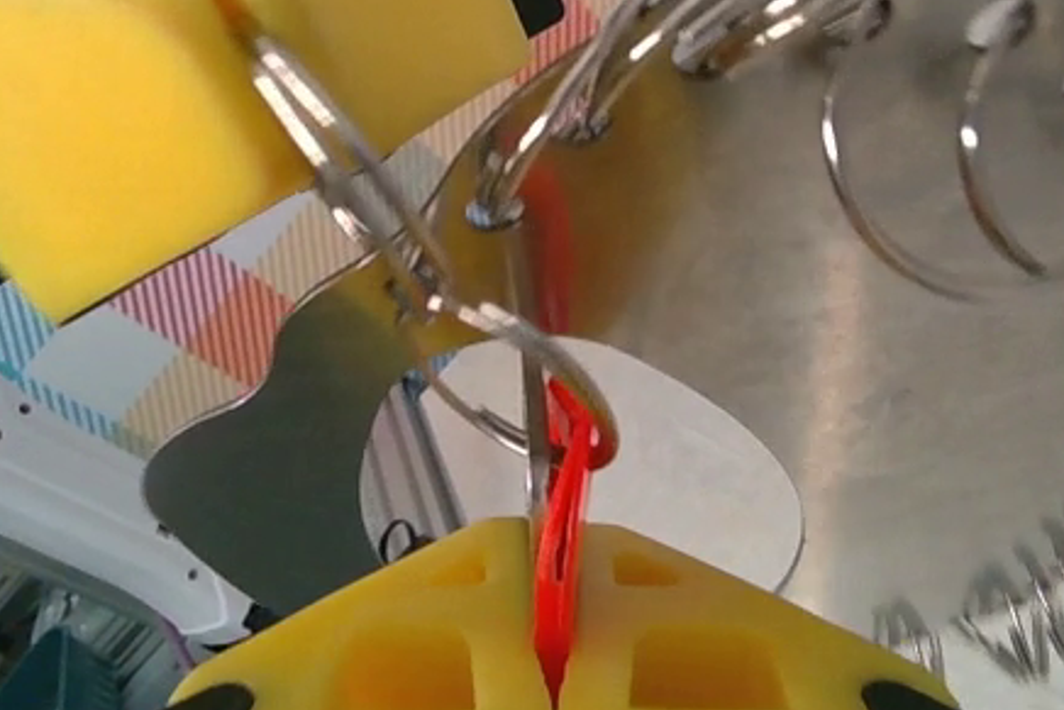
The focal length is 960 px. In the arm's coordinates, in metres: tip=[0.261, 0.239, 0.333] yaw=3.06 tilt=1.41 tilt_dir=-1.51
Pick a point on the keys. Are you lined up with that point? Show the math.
Keys: pixel (555, 594)
Going straight down, the gripper lands at: (553, 579)
Gap right in the image ≈ 0.011 m
Gap up in the image ≈ -0.012 m
Image right, in the arm's axes = (cos(yaw), sin(yaw)) = (cos(3.06), sin(3.06)) = (-0.997, 0.082)
Image up, in the arm's axes = (-sin(yaw), cos(yaw)) = (-0.082, -0.997)
Move = gap right * image right + gap up * image up = 0.011 * (-0.997, 0.082) + (-0.012) * (-0.082, -0.997) = (-0.010, 0.013) m
Goal = tip + move = (0.261, 0.239) + (-0.010, 0.013) = (0.251, 0.252) m
Length of the move = sqrt((-0.010)^2 + 0.013^2) = 0.016 m
Lined up (within 0.02 m)? 0.016 < 0.02, so yes
